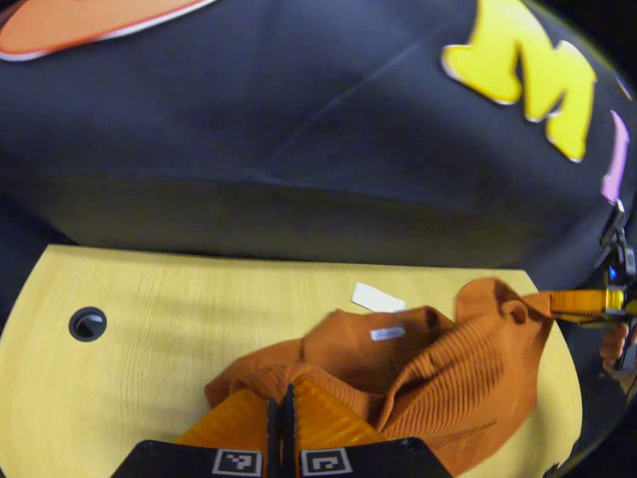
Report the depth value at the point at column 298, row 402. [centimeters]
Depth: 9.7 cm.
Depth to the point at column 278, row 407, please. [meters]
The depth is 0.092 m.
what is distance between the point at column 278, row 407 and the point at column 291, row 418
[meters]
Best guess: 0.011 m.
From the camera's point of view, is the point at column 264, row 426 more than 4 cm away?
yes
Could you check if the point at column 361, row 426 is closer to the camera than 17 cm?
yes
